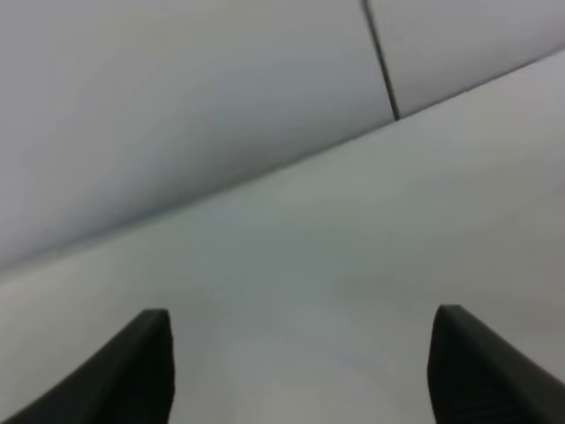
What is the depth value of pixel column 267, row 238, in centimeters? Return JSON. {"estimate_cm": 32.8}
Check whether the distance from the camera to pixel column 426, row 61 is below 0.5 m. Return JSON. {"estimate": true}
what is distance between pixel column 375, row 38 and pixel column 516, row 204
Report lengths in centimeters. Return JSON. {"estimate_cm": 18.8}
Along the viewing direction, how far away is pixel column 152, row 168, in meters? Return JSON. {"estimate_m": 0.425}
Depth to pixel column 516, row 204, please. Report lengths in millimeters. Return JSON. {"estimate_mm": 265}
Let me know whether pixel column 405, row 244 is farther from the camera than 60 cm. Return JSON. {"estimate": false}
